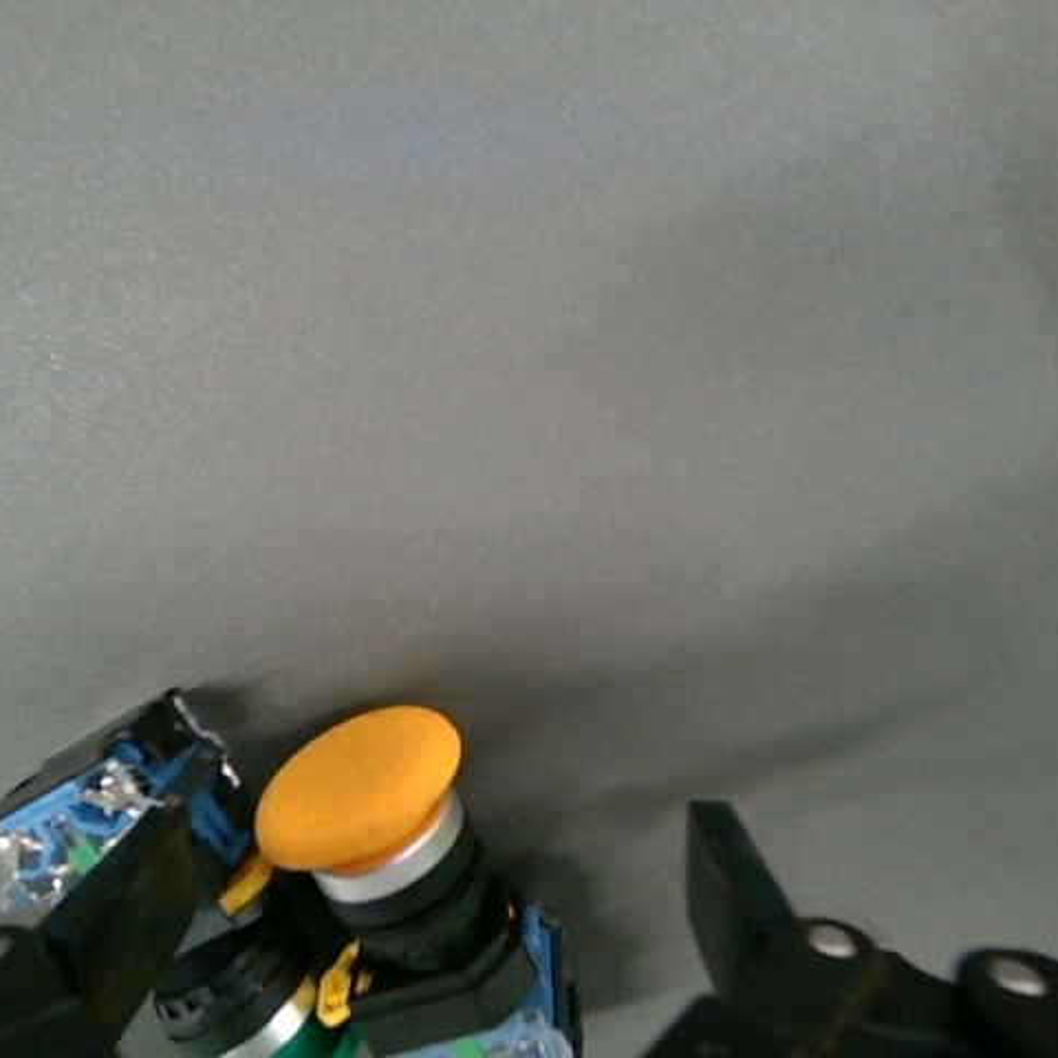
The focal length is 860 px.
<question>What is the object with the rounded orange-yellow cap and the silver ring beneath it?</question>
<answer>A mushroom-head push button</answer>
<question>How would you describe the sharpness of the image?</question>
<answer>The image is somewhat soft and grainy.</answer>
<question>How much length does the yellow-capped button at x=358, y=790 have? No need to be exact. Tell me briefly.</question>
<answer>The estimated length of the yellow-capped button at x=358, y=790 is 0.04 metres.</answer>
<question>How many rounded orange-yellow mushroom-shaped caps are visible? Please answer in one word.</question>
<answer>One</answer>
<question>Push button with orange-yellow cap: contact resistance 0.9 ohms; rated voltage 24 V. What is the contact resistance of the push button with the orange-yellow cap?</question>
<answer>0.9 ohms</answer>
